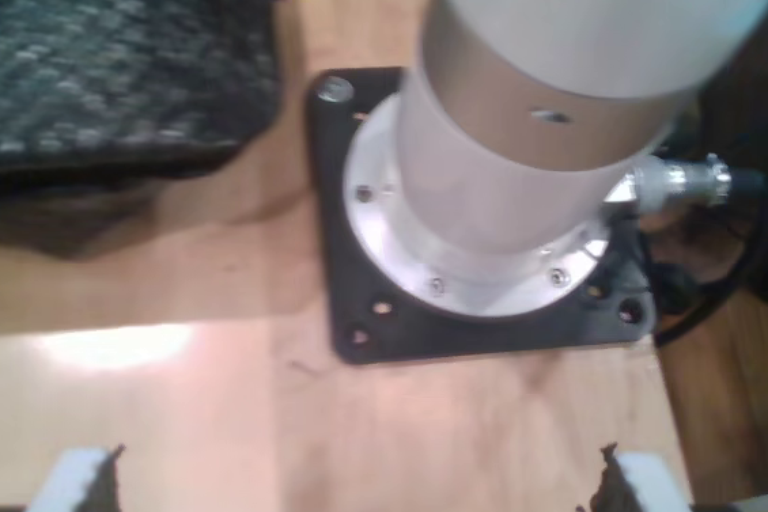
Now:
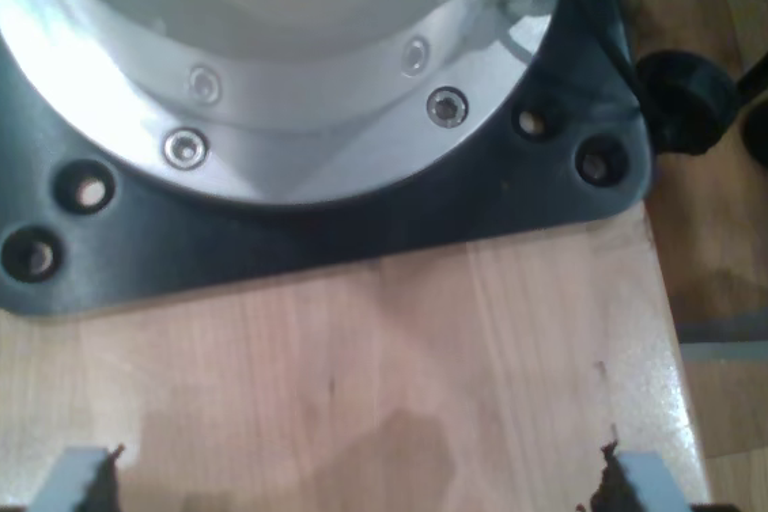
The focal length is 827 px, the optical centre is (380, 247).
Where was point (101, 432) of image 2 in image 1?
[379, 429]
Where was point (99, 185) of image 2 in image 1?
[389, 304]
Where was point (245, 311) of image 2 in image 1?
[452, 372]
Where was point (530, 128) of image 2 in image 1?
[595, 293]
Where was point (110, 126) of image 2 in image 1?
[406, 275]
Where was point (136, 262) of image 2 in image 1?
[404, 342]
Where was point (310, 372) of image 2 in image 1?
[484, 406]
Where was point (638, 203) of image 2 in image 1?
[648, 334]
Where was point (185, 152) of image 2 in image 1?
[435, 288]
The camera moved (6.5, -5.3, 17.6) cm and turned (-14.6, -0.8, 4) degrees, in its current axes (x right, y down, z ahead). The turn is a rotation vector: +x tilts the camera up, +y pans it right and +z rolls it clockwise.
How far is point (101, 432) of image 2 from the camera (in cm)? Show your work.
Match in image 1: (379, 429)
Lens distortion: small
With the camera's turn undone = (379, 429) rotated by (14.6, 0.8, -4) degrees = (396, 215)
Disparity in x = 396 - 101 = 295 px
Pixels from centre = 396 - 380 = 16 px
Depth = (focal length · move right - pixels from centre · move ahead) / disparity = (827 · 6.5 - 16 · 17.6) / 295 = (5375.5 - 281.6) / 295 = 5093.9 / 295 = 17.3 cm
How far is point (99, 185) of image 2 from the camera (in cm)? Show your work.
Match in image 1: (389, 304)
Lens distortion: small
With the camera's turn undone = (389, 304) rotated by (14.6, 0.8, -4) degrees = (397, 90)
Disparity in x = 397 - 99 = 298 px
Pixels from centre = 397 - 380 = 17 px
Depth = (focal length · move right - pixels from centre · move ahead) / disparity = (827 · 6.5 - 17 · 17.6) / 298 = (5375.5 - 299.2) / 298 = 5076.3 / 298 = 17.0 cm
